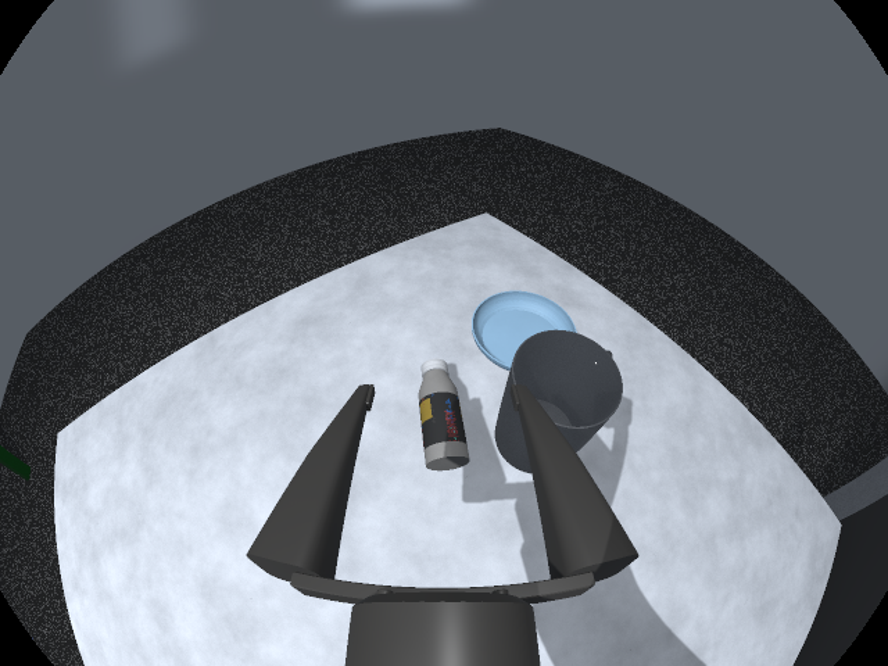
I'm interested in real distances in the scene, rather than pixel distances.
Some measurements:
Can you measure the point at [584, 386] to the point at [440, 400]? Approx. 0.145 m.
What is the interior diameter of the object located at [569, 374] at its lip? Approx. 0.093 m.
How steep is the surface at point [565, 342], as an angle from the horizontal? Approx. 90°.
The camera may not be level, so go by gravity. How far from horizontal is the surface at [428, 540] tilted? Approx. 0°.
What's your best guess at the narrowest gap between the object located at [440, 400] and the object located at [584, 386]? Approx. 0.032 m.
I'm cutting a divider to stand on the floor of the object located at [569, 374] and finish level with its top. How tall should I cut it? Approx. 0.114 m.
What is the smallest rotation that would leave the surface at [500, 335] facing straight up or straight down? Approx. 0°.
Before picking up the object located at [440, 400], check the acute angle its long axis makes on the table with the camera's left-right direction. Approx. 83°.
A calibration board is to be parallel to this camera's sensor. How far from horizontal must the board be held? Approx. 42°.
